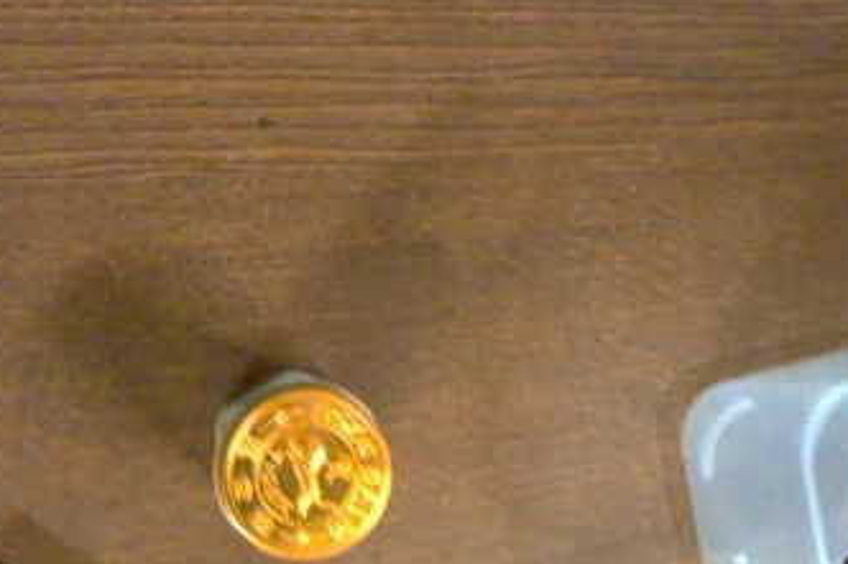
width of the gold-capped bottle located at <300, 473> in scene: 4.0 cm
estimated 3D distance, the container located at <816, 452> to the wood table located at <384, 85>: 18.8 cm
